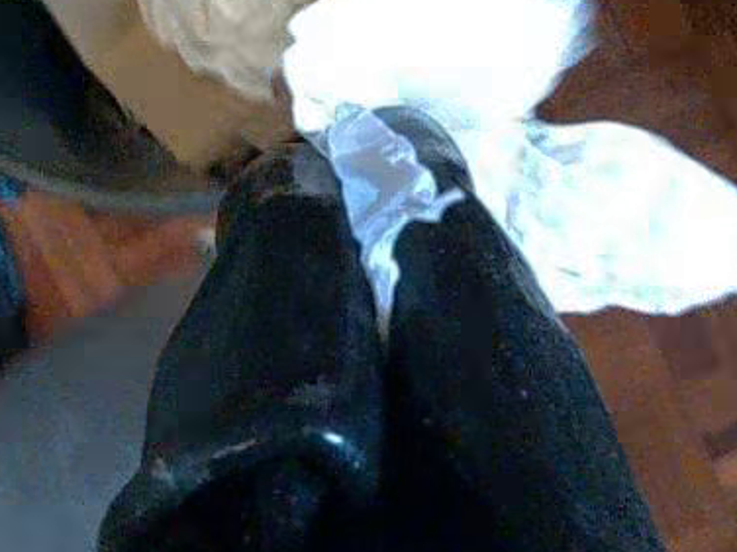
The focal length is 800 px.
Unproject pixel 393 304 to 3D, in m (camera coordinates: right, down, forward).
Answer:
(0.002, 0.002, 0.064)

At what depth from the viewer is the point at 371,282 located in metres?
0.065

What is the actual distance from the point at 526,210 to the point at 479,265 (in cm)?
4.5

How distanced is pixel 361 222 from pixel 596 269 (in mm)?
51

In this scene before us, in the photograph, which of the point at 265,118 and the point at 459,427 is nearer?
the point at 459,427

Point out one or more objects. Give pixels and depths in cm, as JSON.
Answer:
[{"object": "white crumpled wrapper", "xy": [463, 10], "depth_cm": 10.1}]

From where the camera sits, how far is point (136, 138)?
18.59 inches

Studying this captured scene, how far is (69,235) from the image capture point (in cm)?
63.4

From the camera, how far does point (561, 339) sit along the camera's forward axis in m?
0.063

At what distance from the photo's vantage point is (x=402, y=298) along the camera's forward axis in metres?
0.063

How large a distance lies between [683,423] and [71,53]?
57.1 cm

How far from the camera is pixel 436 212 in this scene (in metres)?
0.068

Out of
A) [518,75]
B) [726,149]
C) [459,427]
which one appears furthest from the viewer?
[726,149]

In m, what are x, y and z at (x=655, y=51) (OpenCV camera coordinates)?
(0.228, -0.179, 0.621)

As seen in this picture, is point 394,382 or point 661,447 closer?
point 394,382

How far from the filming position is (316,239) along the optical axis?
0.063 meters

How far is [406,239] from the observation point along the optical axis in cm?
6.6
